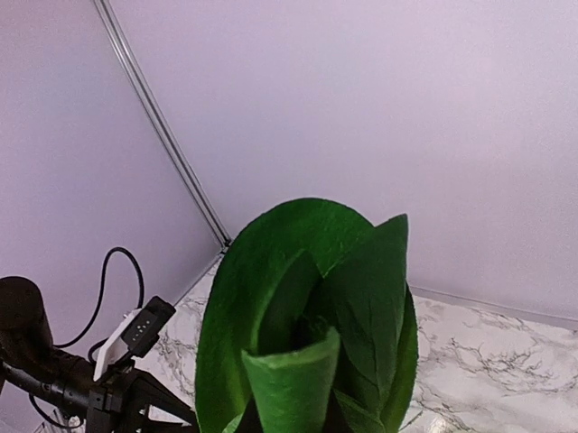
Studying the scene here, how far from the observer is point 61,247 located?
60.9 centimetres

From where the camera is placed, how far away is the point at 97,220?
676 millimetres

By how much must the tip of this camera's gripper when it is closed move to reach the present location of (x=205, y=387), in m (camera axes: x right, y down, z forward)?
(-0.027, 0.006, -0.002)

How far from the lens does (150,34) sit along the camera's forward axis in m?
0.577

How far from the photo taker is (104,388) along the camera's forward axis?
0.195 meters

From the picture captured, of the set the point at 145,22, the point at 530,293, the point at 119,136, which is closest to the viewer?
the point at 530,293

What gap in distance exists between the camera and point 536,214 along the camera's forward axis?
0.333 metres

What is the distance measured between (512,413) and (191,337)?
2.183 feet

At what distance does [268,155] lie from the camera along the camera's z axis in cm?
61.2

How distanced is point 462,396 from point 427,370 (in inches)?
3.06

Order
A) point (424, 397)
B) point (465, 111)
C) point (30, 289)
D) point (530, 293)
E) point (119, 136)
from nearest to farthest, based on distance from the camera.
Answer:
point (424, 397)
point (30, 289)
point (465, 111)
point (530, 293)
point (119, 136)

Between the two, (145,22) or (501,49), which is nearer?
(501,49)

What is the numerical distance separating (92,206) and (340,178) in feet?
1.897

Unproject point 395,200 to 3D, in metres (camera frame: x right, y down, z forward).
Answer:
(0.187, -0.022, 0.491)

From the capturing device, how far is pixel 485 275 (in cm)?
45.5

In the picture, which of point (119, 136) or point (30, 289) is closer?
point (30, 289)

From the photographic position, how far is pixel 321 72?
42.1cm

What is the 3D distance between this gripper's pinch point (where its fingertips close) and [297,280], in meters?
0.032

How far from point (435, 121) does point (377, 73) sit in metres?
0.099

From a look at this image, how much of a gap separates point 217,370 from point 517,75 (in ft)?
1.276

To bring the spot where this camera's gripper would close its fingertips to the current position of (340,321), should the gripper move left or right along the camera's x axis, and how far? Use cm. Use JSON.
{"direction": "right", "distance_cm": 1.7}

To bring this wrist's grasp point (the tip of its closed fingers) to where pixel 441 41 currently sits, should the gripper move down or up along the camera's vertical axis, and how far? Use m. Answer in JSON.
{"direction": "up", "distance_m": 0.252}

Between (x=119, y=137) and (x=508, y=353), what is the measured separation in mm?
943

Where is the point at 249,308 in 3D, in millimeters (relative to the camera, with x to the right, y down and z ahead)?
(-10, 29, 92)

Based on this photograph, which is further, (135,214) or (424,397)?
(135,214)

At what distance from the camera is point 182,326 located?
711mm

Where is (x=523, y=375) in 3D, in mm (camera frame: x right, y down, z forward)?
(382, 255, 341)
